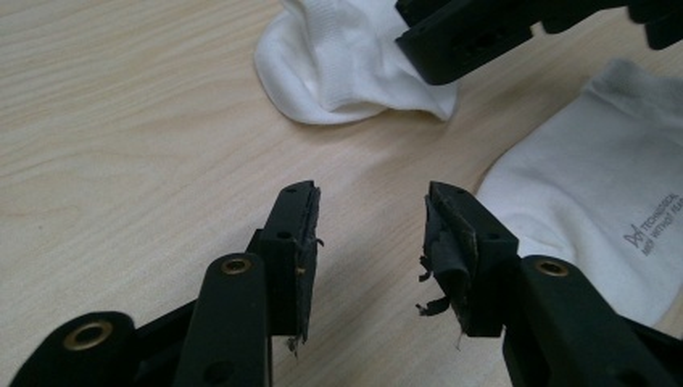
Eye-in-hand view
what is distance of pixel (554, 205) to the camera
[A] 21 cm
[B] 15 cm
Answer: B
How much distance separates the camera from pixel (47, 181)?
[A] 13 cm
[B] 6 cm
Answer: A
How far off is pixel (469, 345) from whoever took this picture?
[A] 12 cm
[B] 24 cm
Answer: A
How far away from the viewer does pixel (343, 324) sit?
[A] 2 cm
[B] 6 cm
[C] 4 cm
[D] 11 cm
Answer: D
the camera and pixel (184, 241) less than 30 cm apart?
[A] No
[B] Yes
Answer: B
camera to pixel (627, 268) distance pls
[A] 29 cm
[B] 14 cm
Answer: B
